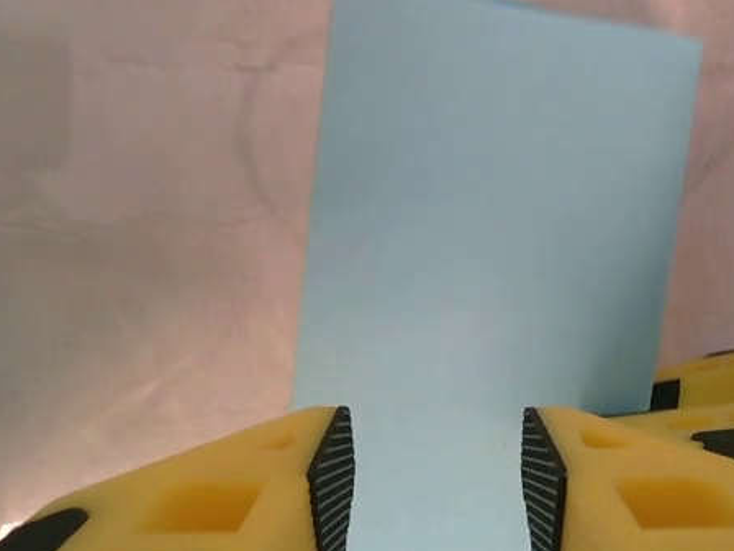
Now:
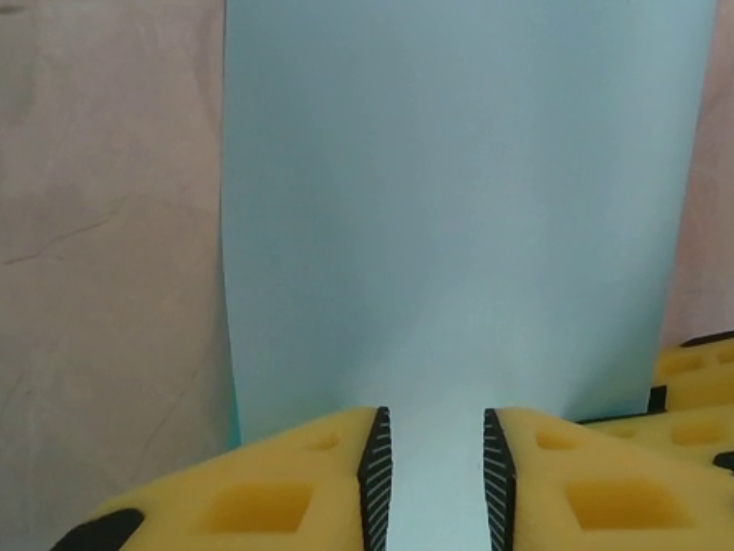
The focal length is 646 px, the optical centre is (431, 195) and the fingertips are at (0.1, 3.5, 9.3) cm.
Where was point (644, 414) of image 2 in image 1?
[658, 408]
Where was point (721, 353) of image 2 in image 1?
[733, 359]
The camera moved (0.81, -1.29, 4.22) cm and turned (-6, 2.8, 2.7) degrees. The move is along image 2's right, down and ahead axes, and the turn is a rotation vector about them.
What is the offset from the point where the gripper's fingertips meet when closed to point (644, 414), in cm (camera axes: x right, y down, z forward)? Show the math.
Same point in image 1: (658, 408)
Lens distortion: small
With the camera's turn undone = (658, 408) rotated by (6, -2.8, -2.7) degrees = (625, 323)
Disparity in y = 323 - 414 = -91 px
Pixels from centre = 323 - 195 = 128 px
Depth = (focal length * move down - pixels from centre * move ahead) / disparity = (646 * (-1.29) - 128 * 4.22) / (-91) = (-833.34 - 540.16) / (-91) = -1373.5 / (-91) = 15.1 cm
Right of the camera = (x - centre x) * depth / focal length = (644 - 431) * 15.1 / 646 = 5.0 cm
Down from the camera = (y - centre y) * depth / focal length = (414 - 195) * 15.1 / 646 = 5.1 cm
From the fingertips = (right, down, depth) - fingertips = (5.0, 5.1, 15.1) - (0.1, 3.5, 9.3) = (4.9, 1.6, 5.8) cm
Would closing now pinch that exact spot? no
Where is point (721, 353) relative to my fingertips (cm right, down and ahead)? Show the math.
Same point in image 1: (733, 359)
Lens distortion: small
With the camera's turn undone = (733, 359) rotated by (6, -2.8, -2.7) degrees = (695, 273)
Disparity in y = 273 - 353 = -80 px
Pixels from centre = 273 - 195 = 78 px
Depth = (focal length * move down - pixels from centre * move ahead) / disparity = (646 * (-1.29) - 78 * 4.22) / (-80) = (-833.34 - 329.16) / (-80) = -1162.5 / (-80) = 14.5 cm
Right of the camera = (x - centre x) * depth / focal length = (721 - 431) * 14.5 / 646 = 6.5 cm
Down from the camera = (y - centre y) * depth / focal length = (353 - 195) * 14.5 / 646 = 3.5 cm
From the fingertips = (right, down, depth) - fingertips = (6.5, 3.5, 14.5) - (0.1, 3.5, 9.3) = (6.4, 0.0, 5.2) cm
Would closing now pinch that exact spot? no
